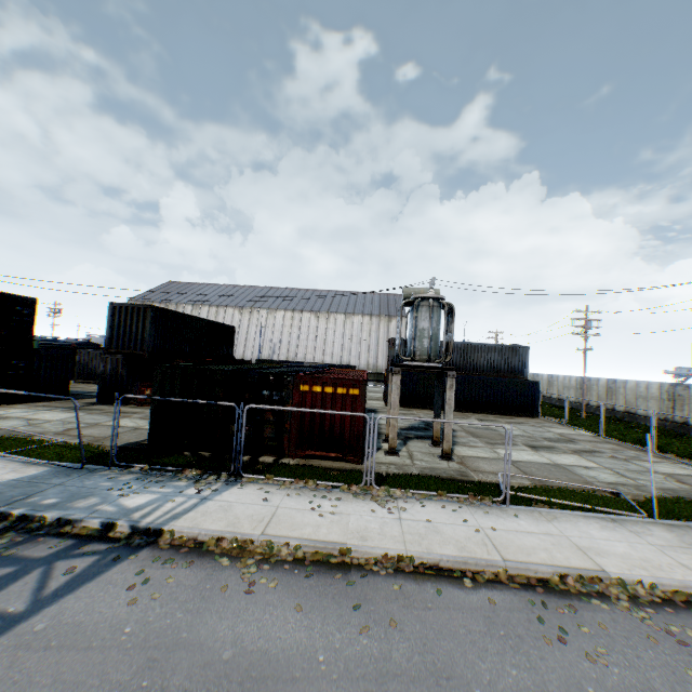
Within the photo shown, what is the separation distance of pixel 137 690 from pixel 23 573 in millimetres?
3460

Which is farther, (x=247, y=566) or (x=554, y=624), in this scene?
(x=247, y=566)

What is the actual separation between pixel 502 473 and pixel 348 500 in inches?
252

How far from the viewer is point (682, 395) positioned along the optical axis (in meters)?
24.9

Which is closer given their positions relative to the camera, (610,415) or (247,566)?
(247,566)

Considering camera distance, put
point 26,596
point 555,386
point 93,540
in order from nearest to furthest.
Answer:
point 26,596 → point 93,540 → point 555,386

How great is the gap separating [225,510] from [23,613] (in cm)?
357

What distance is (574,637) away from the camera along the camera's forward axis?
512 cm

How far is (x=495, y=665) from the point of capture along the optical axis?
4.54m

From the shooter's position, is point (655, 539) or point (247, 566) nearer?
point (247, 566)

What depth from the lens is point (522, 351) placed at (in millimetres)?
30656

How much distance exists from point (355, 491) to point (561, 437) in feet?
54.0

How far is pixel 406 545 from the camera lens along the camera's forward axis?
23.0 ft

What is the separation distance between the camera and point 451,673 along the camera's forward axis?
438 cm

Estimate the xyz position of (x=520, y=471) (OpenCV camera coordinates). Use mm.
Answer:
(6403, 4619, 12688)

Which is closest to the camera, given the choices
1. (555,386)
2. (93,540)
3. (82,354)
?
(93,540)

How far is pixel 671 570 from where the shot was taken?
675 centimetres

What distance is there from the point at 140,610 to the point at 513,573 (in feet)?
20.9

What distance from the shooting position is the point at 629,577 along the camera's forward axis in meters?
6.41

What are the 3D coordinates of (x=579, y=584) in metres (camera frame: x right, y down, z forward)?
(4.30, 4.40, 6.38)

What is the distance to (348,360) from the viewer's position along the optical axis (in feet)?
181

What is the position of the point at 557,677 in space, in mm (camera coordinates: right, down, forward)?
(2701, 4235, 4422)

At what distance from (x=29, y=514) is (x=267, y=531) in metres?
5.01
